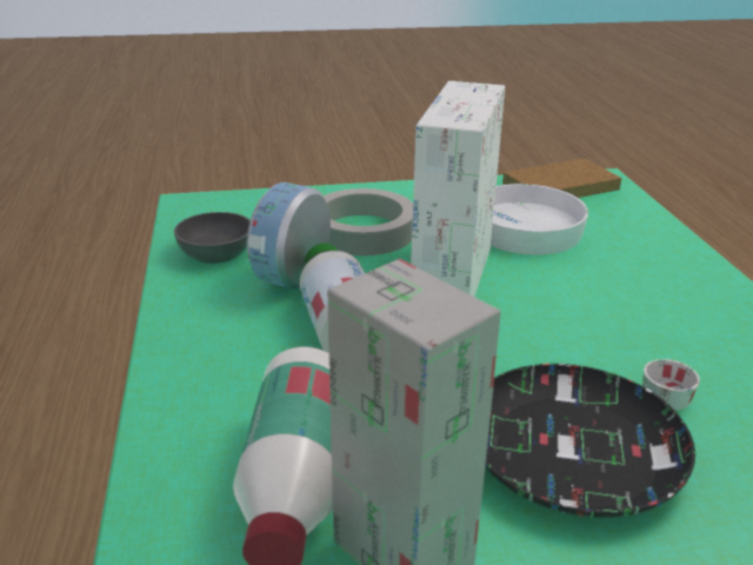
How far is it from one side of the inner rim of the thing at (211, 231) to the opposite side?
0.066 metres.
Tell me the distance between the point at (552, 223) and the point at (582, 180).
0.102 metres.
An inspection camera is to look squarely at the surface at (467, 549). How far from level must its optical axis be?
0°.
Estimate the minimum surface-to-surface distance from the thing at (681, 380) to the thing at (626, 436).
0.009 metres.
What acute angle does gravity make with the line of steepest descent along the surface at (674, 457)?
58°.
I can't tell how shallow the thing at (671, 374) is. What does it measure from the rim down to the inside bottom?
0.016 metres.
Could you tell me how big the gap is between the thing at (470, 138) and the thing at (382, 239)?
0.025 metres.
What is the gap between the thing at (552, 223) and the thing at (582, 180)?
0.005 metres.
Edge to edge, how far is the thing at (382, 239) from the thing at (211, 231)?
0.056 metres.
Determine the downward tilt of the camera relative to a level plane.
30°.
